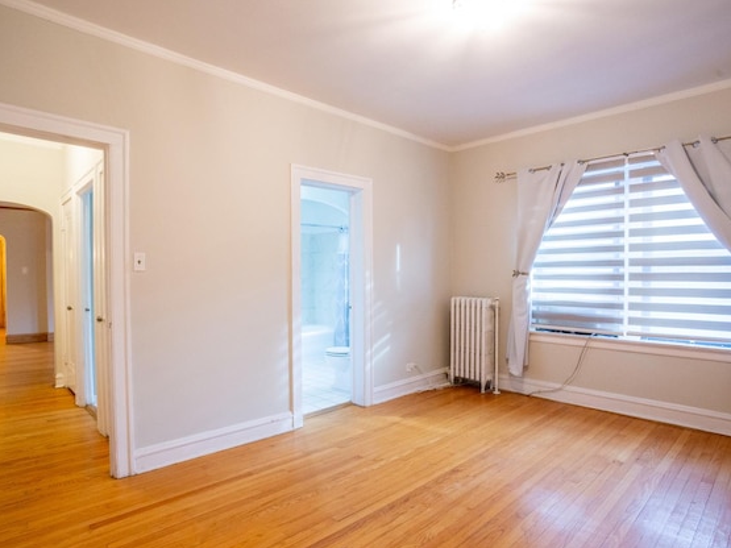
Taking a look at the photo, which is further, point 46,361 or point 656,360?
point 46,361

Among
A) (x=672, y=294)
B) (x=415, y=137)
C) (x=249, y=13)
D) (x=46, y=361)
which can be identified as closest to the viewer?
(x=249, y=13)

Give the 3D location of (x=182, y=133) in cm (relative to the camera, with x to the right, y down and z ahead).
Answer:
(-121, -93, 276)

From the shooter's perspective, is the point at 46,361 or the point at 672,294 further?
the point at 46,361

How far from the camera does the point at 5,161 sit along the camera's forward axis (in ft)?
14.1

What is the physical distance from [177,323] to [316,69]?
198 cm

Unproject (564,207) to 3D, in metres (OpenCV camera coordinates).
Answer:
(1.86, -0.62, 4.02)

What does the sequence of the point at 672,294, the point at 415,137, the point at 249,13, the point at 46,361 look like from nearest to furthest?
the point at 249,13, the point at 672,294, the point at 415,137, the point at 46,361

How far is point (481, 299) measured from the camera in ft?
14.4

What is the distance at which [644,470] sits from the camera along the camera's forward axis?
2685mm

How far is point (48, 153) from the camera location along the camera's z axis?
4.53 meters

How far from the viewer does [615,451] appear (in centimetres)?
297

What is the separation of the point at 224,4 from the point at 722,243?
3704 mm

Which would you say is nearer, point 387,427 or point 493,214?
point 387,427

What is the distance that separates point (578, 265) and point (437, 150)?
6.23ft

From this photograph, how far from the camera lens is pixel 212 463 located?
2.74 m

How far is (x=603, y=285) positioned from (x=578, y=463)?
1.70m

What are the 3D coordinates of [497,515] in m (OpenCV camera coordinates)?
(0.67, 1.23, 2.17)

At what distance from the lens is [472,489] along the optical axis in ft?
7.98

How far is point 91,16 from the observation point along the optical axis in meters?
2.29

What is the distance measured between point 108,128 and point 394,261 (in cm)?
264

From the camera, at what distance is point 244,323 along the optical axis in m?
3.07

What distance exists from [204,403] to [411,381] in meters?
2.19
